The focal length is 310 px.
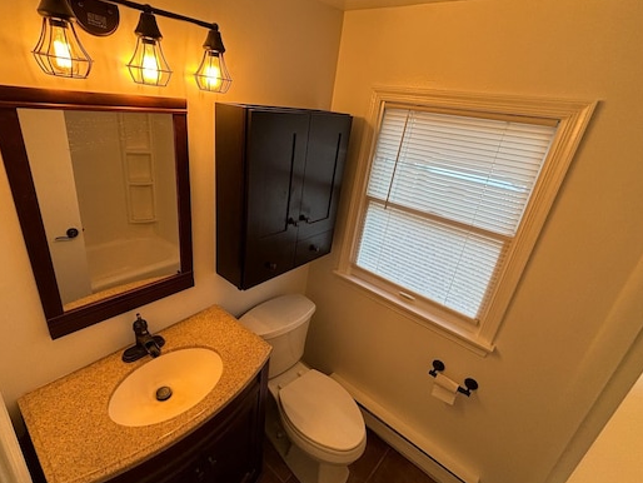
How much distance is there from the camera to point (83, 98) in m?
0.87

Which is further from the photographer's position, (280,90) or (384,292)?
(384,292)

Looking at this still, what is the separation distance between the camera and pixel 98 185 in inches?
38.6

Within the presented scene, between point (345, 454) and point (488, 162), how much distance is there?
1.45 meters

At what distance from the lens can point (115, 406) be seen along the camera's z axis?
1018 mm

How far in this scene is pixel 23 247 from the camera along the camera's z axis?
864 mm

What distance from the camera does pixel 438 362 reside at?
1630 mm

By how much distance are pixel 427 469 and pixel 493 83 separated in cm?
196

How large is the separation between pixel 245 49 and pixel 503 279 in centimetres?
146

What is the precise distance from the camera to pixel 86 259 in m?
1.02

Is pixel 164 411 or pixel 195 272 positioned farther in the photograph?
pixel 195 272

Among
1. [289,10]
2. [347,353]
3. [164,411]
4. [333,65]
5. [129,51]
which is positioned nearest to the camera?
[129,51]

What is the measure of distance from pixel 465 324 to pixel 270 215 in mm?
1095

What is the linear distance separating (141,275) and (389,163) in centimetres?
130

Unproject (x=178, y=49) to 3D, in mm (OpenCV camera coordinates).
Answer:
(-510, -678, 1042)

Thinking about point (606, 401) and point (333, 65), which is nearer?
point (606, 401)

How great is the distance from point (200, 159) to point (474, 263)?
52.0 inches

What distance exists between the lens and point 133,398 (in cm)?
109

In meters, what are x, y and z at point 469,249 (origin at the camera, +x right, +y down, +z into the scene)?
(0.69, 0.04, 1.51)

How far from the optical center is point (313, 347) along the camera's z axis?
2229mm

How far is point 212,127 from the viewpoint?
122 cm

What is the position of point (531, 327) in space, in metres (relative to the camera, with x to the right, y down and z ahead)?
(0.86, 0.36, 1.36)

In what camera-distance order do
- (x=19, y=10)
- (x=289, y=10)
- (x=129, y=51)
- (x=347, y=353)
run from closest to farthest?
(x=19, y=10), (x=129, y=51), (x=289, y=10), (x=347, y=353)
